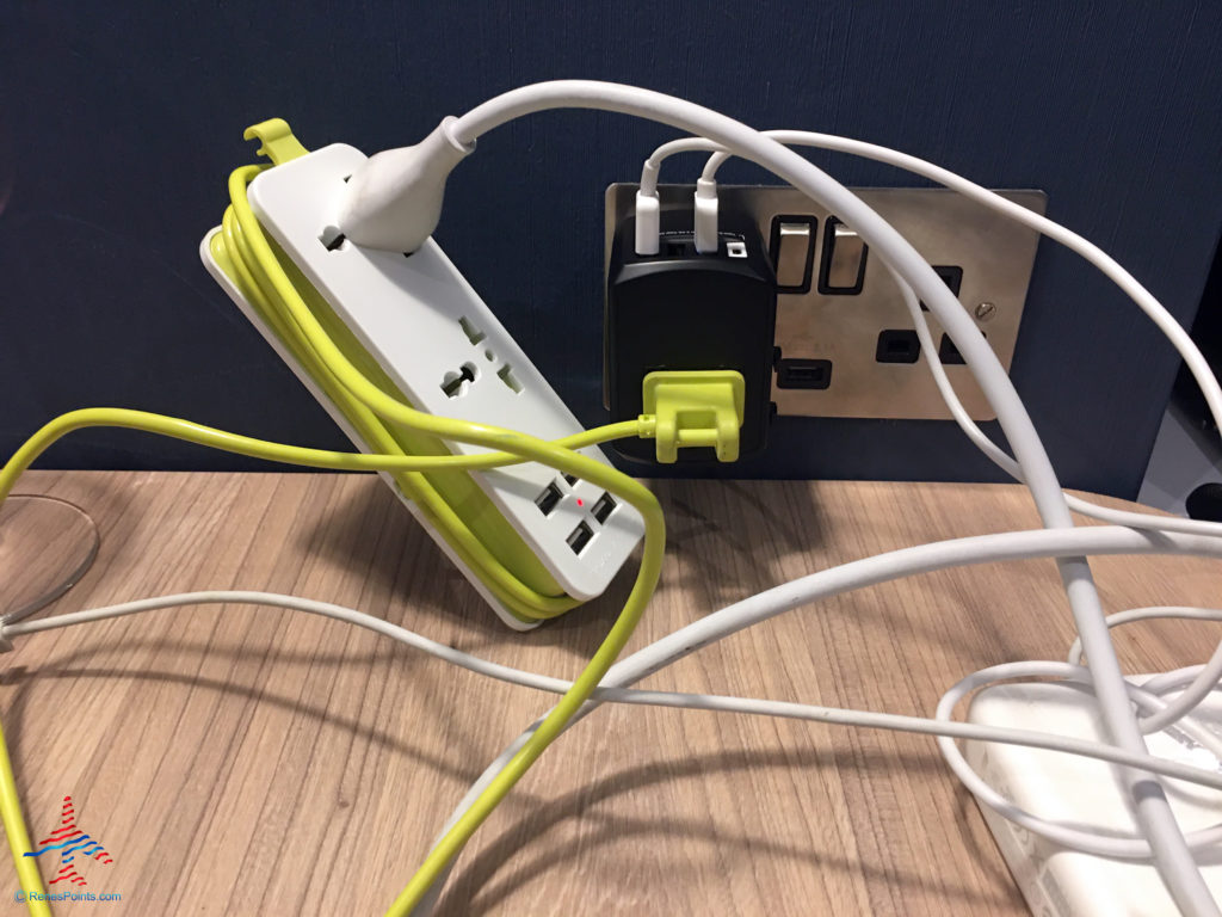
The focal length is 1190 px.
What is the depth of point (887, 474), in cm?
43.9
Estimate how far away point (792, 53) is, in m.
0.369
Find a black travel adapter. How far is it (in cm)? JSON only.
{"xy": [690, 321], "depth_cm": 35.1}
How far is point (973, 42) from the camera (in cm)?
36.5
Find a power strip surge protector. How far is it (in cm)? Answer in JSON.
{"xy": [439, 368], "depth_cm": 34.4}
